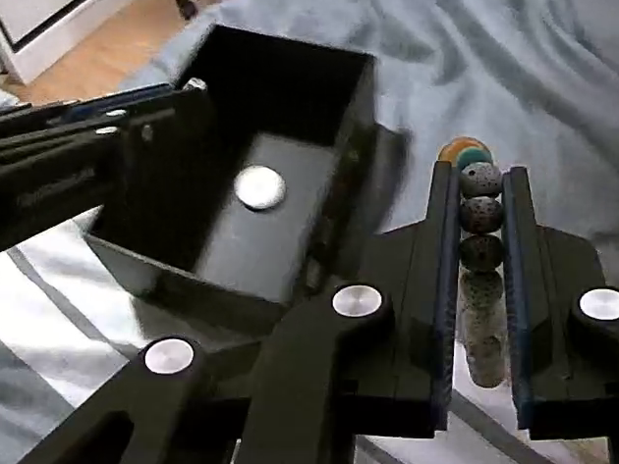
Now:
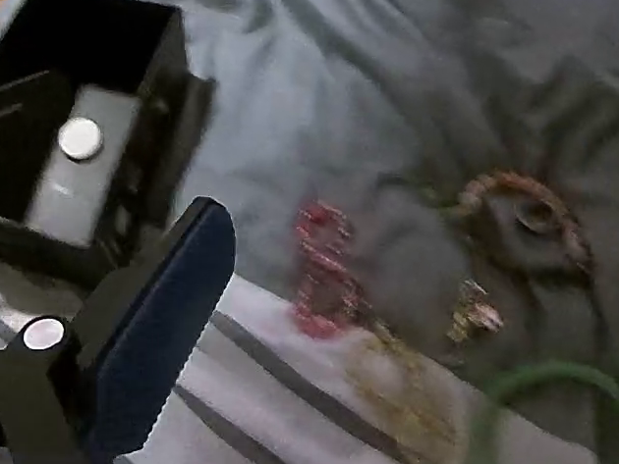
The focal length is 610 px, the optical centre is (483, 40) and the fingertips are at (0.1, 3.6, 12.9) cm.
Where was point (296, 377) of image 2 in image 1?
[508, 438]
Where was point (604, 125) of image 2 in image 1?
out of view
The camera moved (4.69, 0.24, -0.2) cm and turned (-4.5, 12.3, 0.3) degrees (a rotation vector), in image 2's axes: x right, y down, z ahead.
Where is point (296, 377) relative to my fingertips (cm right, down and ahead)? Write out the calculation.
Match in image 1: (508, 438)
Lens distortion: too large to triangulate
Depth ≈ 23.3 cm
Right of the camera ≈ -8.4 cm
Down from the camera ≈ 15.1 cm
From the fingertips = (right, down, depth) - fingertips = (-8.4, 15.1, 23.3) - (0.1, 3.6, 12.9) = (-8.5, 11.5, 10.4) cm
Between the fingers? no
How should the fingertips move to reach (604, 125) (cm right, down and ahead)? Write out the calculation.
Match in image 1: out of view, so can't triangulate
Depth ≈ 32.0 cm
Right of the camera ≈ 6.5 cm
Down from the camera ≈ 4.6 cm
From the fingertips = (right, down, depth) - fingertips = (6.5, 4.6, 32.0) - (0.1, 3.6, 12.9) = (6.4, 1.0, 19.1) cm
Between the fingers? no
